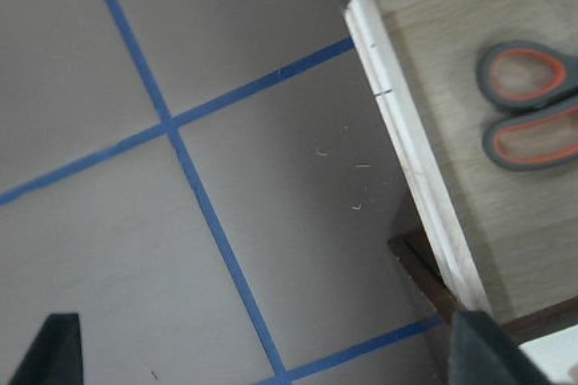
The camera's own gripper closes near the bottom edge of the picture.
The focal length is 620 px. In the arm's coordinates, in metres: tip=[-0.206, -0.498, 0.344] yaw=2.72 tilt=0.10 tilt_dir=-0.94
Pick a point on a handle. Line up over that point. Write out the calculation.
Handle: at (524, 75)
Where the gripper would land: (268, 196)
Offset right in the picture ≈ 0.151 m
Offset up in the picture ≈ 0.089 m
Picture right, in the arm's axes = (cos(yaw), sin(yaw)) = (cos(2.72), sin(2.72)) = (-0.912, 0.409)
Picture up, in the arm's axes = (-sin(yaw), cos(yaw)) = (-0.409, -0.912)
Move = offset right × picture right + offset up × picture up = 0.151 × (-0.912, 0.409) + 0.089 × (-0.409, -0.912) = (-0.174, -0.019) m
Target = tip + move = (-0.206, -0.498) + (-0.174, -0.019) = (-0.380, -0.517) m
Length of the move = √((-0.174)² + (-0.019)²) = 0.175 m
Lined up already (within 0.02 m)? 0.175 ≥ 0.02, so no
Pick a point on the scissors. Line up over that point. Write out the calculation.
Scissors: at (568, 95)
Where the gripper would land: (268, 196)
Offset right in the picture ≈ 0.177 m
Offset up in the picture ≈ 0.076 m
Picture right, in the arm's axes = (cos(yaw), sin(yaw)) = (cos(2.72), sin(2.72)) = (-0.912, 0.409)
Picture up, in the arm's axes = (-sin(yaw), cos(yaw)) = (-0.409, -0.912)
Move = offset right × picture right + offset up × picture up = 0.177 × (-0.912, 0.409) + 0.076 × (-0.409, -0.912) = (-0.193, 0.003) m
Target = tip + move = (-0.206, -0.498) + (-0.193, 0.003) = (-0.399, -0.495) m
Length of the move = √((-0.193)² + 0.003²) = 0.193 m
Lined up already (within 0.02 m)? 0.193 ≥ 0.02, so no
